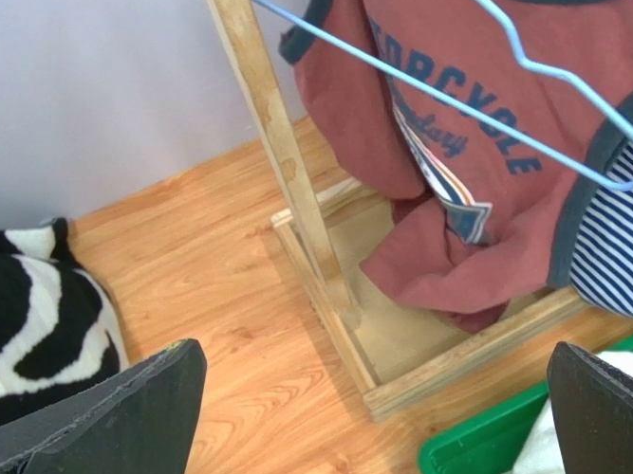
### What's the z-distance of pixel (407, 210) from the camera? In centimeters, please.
60.5 cm

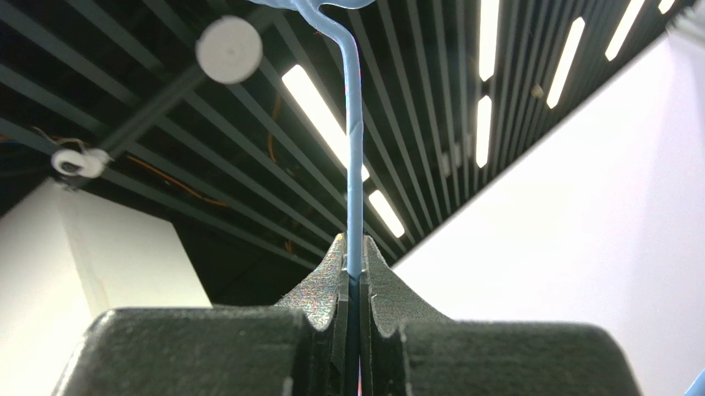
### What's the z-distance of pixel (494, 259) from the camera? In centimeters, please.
64.4 cm

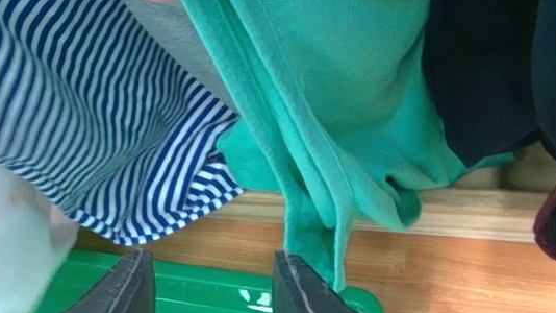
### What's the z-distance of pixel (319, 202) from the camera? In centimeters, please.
33.1 cm

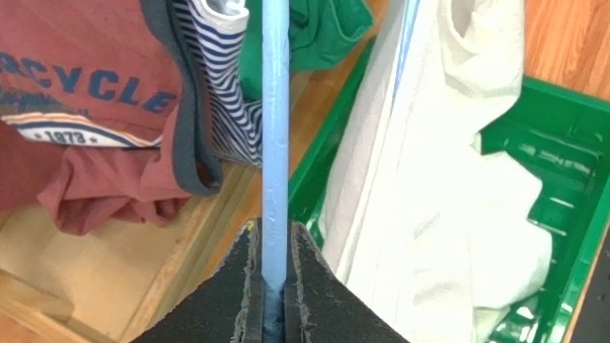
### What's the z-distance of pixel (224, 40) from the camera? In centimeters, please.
33.9 cm

